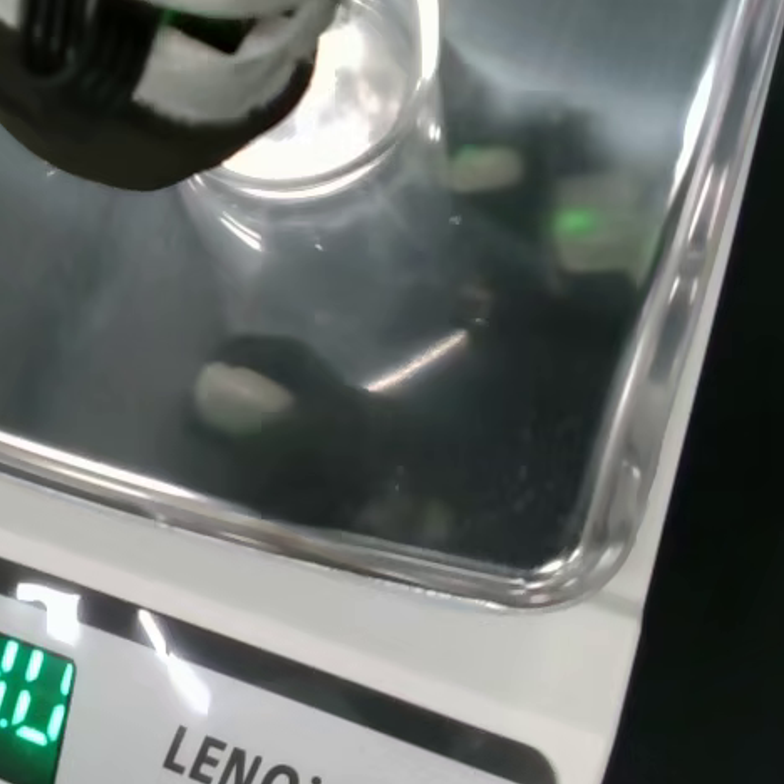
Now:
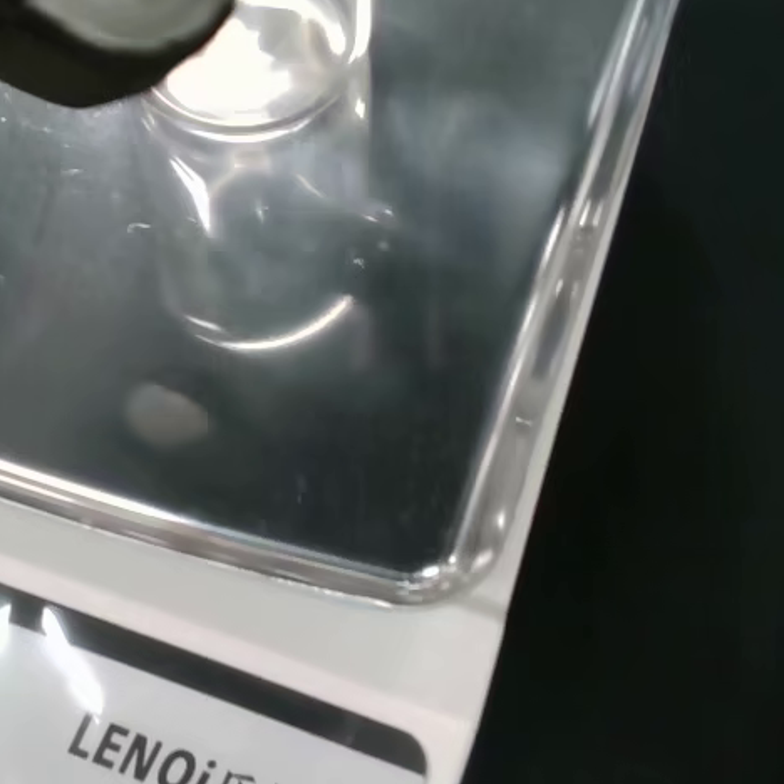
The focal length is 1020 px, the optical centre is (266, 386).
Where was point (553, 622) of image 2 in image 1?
[700, 617]
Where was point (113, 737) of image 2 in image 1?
[209, 752]
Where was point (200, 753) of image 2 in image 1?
[303, 769]
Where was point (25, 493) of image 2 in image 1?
[103, 492]
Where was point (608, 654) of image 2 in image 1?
[765, 652]
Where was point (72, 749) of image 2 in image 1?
[167, 763]
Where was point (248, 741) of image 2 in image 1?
[355, 756]
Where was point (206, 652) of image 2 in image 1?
[305, 659]
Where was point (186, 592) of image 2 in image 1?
[281, 594]
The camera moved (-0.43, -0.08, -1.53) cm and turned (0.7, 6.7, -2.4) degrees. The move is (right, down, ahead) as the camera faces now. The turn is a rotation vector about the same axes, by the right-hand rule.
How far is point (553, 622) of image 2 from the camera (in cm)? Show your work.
Match in image 1: (700, 617)
Lens distortion: small
Without the rotation = (700, 617) rotated by (-0.7, -6.7, 2.4) degrees = (557, 635)
Disparity in y = 635 − 622 = 13 px
Pixels from centre = 635 − 386 = 249 px
Depth = (focal length × move down − pixels from centre × move ahead) / disparity = (1020 × (-0.08) − 249 × (-1.53)) / 13 = (-81.6 − (-380.97)) / 13 = 299.37 / 13 = 23.0 cm
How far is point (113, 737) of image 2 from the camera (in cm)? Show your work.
Match in image 1: (209, 752)
Lens distortion: small
Without the rotation = (209, 752) rotated by (-0.7, -6.7, 2.4) degrees = (72, 766)
Disparity in x = 72 − 113 = -41 px
Pixels from centre = 72 − 266 = -194 px
Depth = (focal length × move right − pixels from centre × move ahead) / disparity = (1020 × (-0.43) − (-194) × (-1.53)) / (-41) = (-438.6 − 296.82) / (-41) = -735.42 / (-41) = 17.9 cm
